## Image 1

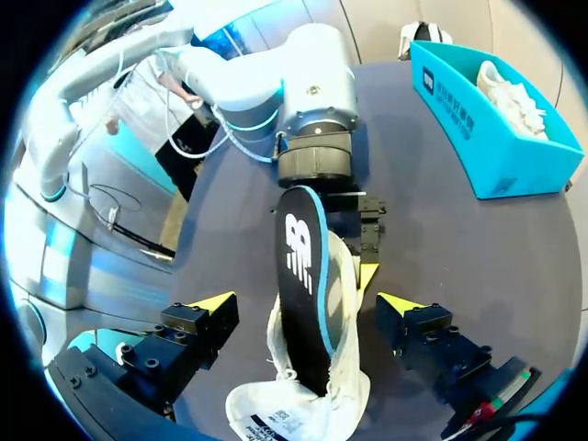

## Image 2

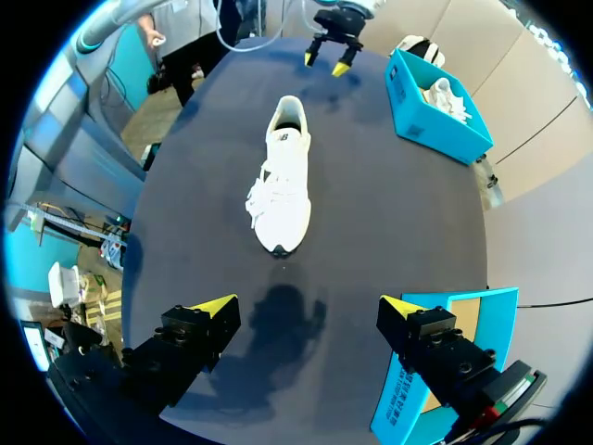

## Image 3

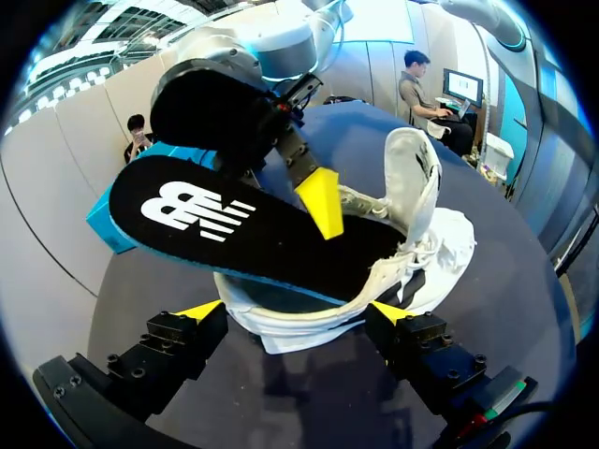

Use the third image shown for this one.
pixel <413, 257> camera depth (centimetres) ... 13
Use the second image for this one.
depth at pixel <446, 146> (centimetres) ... 43
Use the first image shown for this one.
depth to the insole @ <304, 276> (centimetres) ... 13
